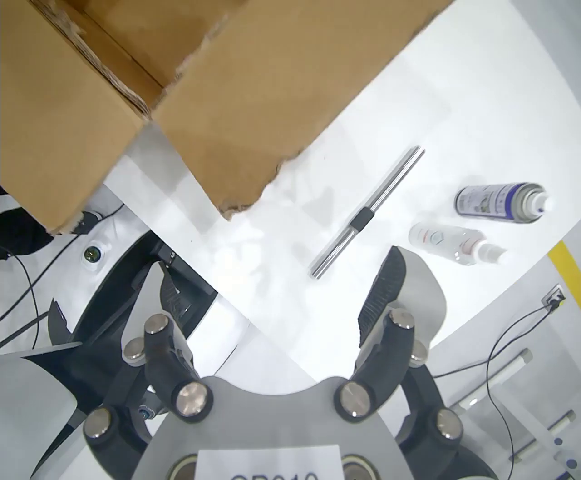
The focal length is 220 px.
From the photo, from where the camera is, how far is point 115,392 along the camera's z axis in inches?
2.68

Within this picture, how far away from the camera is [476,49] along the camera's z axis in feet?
0.900

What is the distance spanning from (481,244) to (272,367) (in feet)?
3.096

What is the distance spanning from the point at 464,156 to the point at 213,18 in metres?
0.400

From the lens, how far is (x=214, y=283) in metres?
0.350

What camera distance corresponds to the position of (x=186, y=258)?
0.347m

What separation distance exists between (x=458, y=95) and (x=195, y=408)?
0.428m

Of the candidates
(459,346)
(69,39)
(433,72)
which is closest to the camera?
(69,39)

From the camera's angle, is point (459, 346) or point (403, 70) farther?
point (459, 346)

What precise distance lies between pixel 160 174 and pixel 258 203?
0.153 meters

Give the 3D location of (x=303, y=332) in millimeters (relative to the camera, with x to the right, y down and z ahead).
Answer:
(32, 157, 354)

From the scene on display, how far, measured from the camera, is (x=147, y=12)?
28.1cm

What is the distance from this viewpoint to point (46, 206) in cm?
16.8

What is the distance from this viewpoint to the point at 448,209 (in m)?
0.312

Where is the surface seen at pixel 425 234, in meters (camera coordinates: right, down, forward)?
(0.186, 0.000, 0.281)

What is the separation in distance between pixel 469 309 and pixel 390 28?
1.321ft

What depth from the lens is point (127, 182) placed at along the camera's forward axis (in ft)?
1.089

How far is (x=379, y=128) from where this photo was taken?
30.1 centimetres

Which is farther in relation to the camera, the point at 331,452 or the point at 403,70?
the point at 403,70

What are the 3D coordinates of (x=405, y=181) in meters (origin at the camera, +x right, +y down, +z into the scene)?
(0.175, -0.077, 0.310)

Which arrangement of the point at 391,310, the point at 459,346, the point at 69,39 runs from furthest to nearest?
the point at 459,346 → the point at 69,39 → the point at 391,310

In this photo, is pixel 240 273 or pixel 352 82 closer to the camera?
pixel 352 82

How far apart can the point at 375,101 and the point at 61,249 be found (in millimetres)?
871
